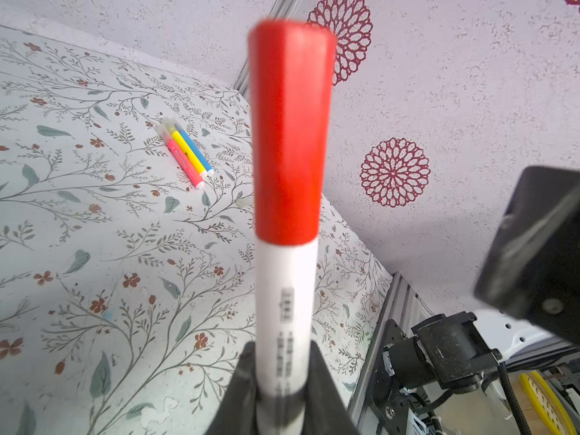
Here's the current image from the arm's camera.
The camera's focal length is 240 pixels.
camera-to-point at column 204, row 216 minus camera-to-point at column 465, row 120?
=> -18.2 cm.
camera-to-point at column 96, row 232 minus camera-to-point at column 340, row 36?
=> -38.8 cm.
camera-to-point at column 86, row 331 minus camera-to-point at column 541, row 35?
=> -26.4 cm.
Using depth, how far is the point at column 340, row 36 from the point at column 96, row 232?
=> 69.9 cm.
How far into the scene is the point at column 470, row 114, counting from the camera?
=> 55.0 cm.
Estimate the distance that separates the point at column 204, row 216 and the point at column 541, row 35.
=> 69.4 cm.
